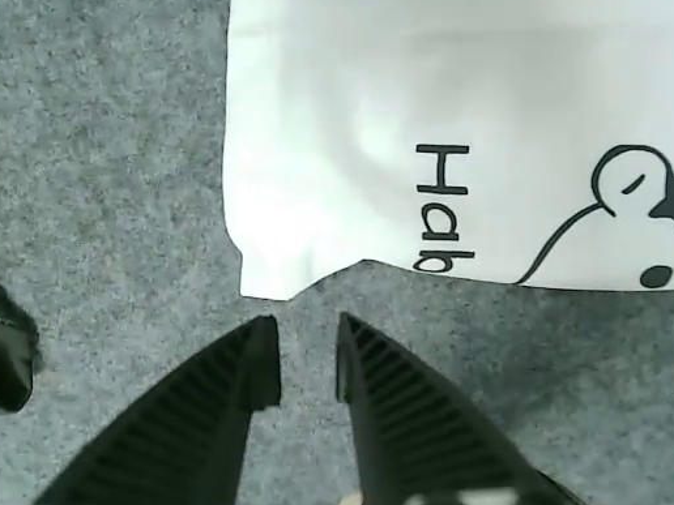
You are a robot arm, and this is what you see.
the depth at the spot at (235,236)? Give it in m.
0.217 m
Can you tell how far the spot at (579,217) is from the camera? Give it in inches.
8.5 in
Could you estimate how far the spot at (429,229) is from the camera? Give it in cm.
21.6 cm
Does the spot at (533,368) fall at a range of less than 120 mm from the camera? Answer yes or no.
No
